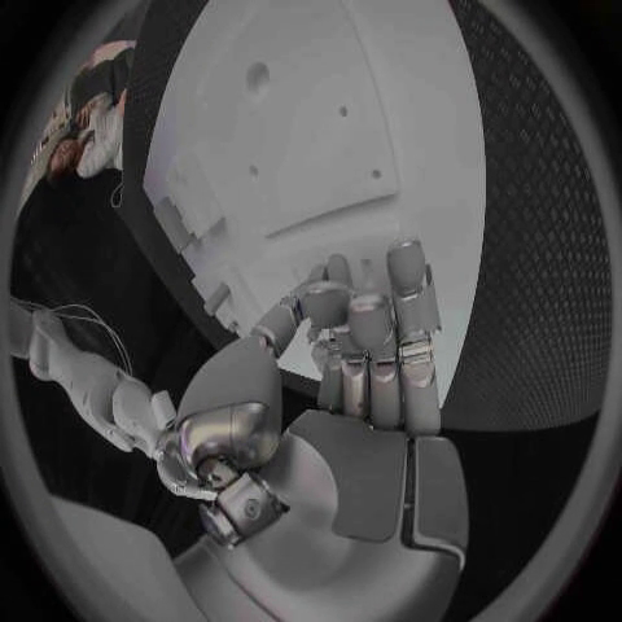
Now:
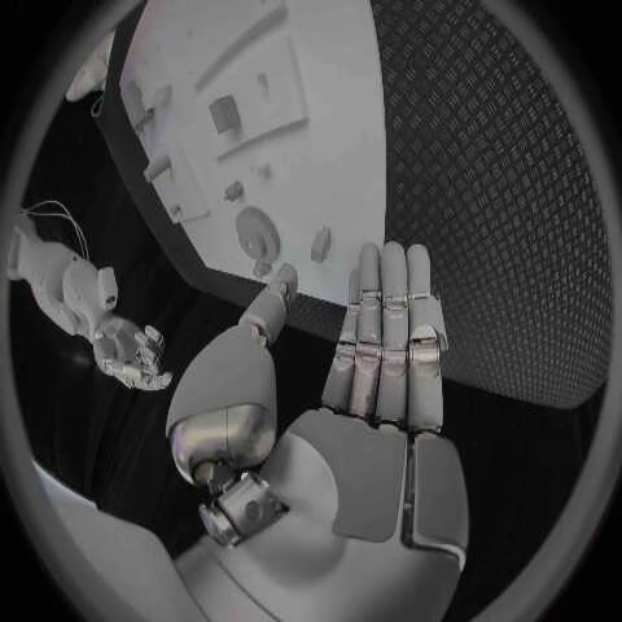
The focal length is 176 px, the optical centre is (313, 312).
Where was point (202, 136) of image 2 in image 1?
[272, 278]
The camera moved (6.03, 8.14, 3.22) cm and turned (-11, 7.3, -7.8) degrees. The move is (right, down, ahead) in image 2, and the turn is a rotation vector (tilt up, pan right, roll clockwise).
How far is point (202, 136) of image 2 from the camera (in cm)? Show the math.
In image 1: (272, 278)
Lens distortion: too large to triangulate
Estimated depth ≈ 12.8 cm
